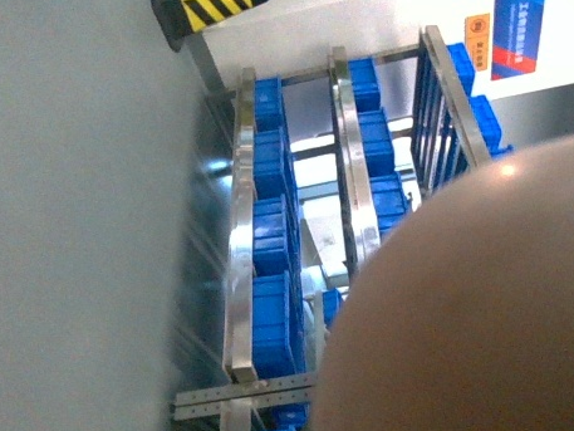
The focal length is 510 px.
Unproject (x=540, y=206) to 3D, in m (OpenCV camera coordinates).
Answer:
(0.035, -0.001, 0.067)

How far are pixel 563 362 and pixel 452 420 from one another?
15 mm

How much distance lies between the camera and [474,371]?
0.195 ft

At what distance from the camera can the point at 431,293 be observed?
0.068m

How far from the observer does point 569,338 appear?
0.056 meters

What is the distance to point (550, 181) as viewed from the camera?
0.069 metres

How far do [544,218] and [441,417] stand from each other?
3.0 cm

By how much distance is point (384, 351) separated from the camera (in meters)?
0.069

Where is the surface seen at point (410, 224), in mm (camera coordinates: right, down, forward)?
(20, 2, 82)

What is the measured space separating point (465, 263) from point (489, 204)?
0.43 inches

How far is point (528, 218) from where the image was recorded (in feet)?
0.219

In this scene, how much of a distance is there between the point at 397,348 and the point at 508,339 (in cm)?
1.5

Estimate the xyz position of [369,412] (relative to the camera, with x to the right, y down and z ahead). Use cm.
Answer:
(1.2, 2.8, 6.8)

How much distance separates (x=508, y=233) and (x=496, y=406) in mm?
24

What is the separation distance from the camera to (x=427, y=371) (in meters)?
0.063

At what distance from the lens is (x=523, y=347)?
0.058 m

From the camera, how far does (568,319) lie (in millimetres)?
57

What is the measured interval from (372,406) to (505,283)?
0.025 metres
